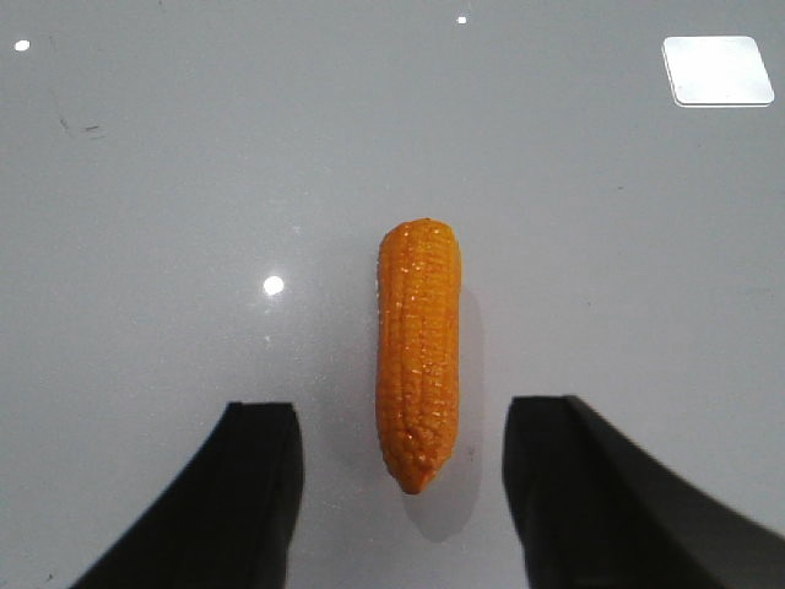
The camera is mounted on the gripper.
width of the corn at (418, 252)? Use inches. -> Roughly 1.5 inches.
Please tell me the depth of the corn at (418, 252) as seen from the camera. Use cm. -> Roughly 30.2 centimeters.
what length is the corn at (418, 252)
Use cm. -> Roughly 13.3 centimeters.
